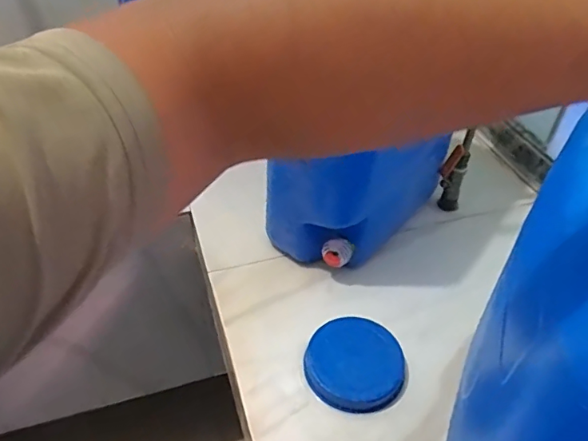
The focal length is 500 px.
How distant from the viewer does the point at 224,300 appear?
2.320 ft

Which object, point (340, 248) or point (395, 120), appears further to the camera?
point (340, 248)

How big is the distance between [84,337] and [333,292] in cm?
56.8

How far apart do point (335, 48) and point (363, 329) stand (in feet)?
1.628

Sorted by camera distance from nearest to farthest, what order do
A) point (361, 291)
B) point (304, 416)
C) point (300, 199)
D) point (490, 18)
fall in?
1. point (490, 18)
2. point (304, 416)
3. point (300, 199)
4. point (361, 291)

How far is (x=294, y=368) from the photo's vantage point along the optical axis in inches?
24.52

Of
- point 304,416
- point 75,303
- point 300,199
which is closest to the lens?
point 75,303

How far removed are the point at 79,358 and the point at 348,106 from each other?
98.3 centimetres

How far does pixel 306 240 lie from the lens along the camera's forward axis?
2.344 ft

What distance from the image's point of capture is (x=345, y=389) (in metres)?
0.594

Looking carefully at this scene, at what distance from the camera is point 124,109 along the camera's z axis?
7.67 inches

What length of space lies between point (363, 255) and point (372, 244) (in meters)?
0.022

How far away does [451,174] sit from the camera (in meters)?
0.803

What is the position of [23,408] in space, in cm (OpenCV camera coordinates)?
(-55.8, 38.8, 102.8)

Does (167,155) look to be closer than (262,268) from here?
Yes

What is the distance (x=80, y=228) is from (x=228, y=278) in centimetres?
55.7

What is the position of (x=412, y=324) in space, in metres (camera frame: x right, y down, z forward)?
(0.158, 0.139, 0.665)

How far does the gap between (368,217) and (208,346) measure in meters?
0.578

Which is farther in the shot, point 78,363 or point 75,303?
point 78,363

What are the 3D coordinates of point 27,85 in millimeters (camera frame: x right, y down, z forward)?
(-97, -49, 181)

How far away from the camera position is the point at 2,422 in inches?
40.94

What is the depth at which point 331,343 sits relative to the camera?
24.96 inches

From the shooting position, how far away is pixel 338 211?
2.099 ft
